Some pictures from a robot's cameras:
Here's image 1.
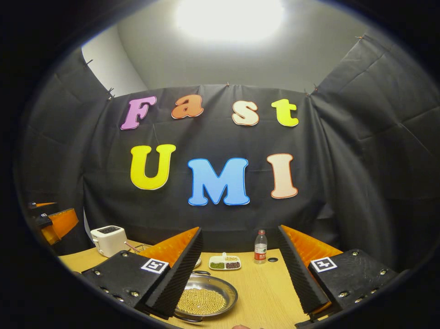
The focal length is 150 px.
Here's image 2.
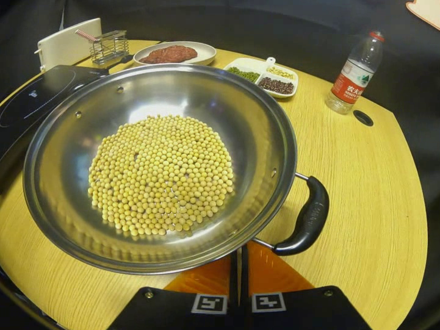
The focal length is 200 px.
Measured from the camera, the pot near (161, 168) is 7.6 in away.
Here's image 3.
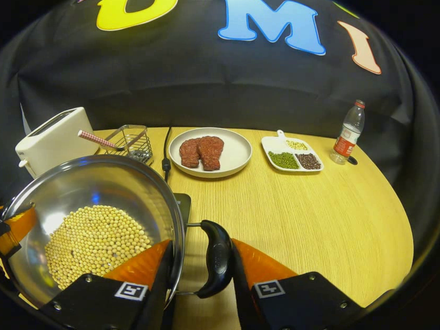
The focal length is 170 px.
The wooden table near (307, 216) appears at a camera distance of 11.2 in.
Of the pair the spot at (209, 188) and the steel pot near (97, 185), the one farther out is the spot at (209, 188).
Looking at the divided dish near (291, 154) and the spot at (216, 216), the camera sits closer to the spot at (216, 216).
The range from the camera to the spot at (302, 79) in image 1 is 74.5 in.
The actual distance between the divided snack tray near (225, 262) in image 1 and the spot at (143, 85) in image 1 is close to 126.4 in.
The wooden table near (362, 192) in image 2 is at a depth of 8.4 in.
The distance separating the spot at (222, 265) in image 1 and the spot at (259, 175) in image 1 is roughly 23.5 in.
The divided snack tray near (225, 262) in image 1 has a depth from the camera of 23.0 in.
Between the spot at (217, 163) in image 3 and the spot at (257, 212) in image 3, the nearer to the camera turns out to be the spot at (257, 212) in image 3.
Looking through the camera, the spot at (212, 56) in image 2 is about 15.1 in away.
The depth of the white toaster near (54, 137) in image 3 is 9.3 in.
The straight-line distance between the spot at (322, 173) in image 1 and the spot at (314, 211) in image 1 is 10.8 in.
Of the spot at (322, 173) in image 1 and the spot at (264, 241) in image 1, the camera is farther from the spot at (322, 173) in image 1.
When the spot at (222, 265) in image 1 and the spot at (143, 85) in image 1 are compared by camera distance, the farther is the spot at (143, 85) in image 1.
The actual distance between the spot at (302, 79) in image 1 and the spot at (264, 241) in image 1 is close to 109.8 in.
